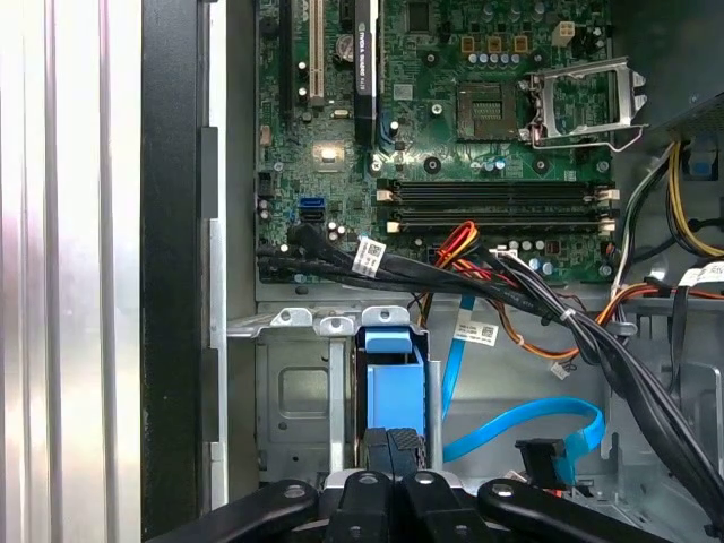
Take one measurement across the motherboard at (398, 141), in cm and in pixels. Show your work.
Real size: about 22.7 cm
Edges: (258, 141), (595, 141)
Size in the image = 595 - 258 = 337 px
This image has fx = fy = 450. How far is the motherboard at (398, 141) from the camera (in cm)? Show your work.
Depth = focal length * real size / size in the image = 450 * 22.7 / 337 = 30.3 cm
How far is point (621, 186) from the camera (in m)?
0.318
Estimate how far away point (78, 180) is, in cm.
32.3
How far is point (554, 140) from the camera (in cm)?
30.6
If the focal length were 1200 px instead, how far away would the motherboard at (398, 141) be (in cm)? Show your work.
Depth = focal length * real size / size in the image = 1200 * 22.7 / 337 = 80.8 cm
